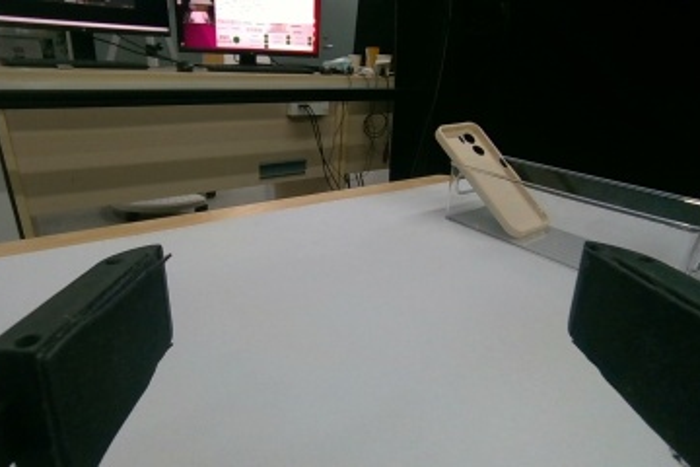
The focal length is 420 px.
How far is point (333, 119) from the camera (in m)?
1.743
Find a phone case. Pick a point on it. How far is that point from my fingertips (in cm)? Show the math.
Where the fingertips would meet: pixel (364, 257), depth: about 11.2 cm
Phone case: pixel (492, 178), depth: about 49.1 cm
Forward = object depth - fingertip depth = 49.1 - 11.2 = 37.9 cm
Right of the fingertips: about 18.7 cm
Down from the fingertips: about -7.0 cm
Total distance = sqrt(forward^2 + right^2 + down^2) = sqrt(37.9^2 + 18.7^2 + (-7.0)^2) = 42.8 cm
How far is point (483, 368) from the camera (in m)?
0.269
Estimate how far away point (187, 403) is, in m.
0.233
